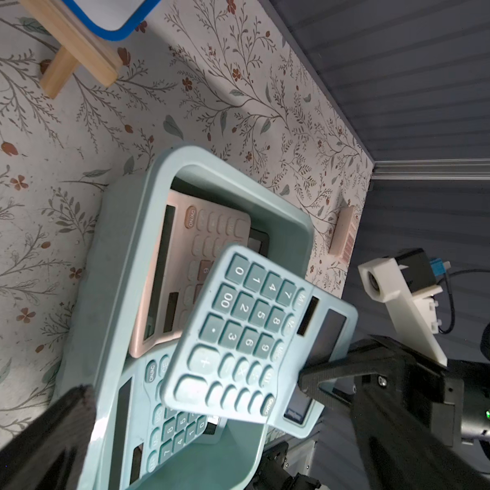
From the hand's current position, the box at pixel [120, 272] is to the left.
From the hand's current position, the pink calculator at pixel [193, 254] is to the left.
